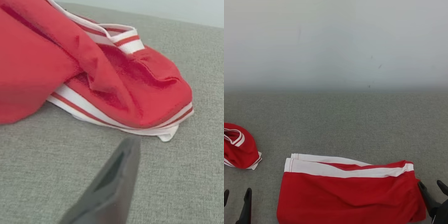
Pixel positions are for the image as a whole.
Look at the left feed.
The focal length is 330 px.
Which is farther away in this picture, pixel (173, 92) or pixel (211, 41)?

pixel (211, 41)

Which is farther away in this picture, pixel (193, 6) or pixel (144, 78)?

pixel (193, 6)

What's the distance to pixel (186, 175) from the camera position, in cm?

21 centimeters

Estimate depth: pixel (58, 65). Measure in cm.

24 centimeters

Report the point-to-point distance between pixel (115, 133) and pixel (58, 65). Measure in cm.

6 centimeters

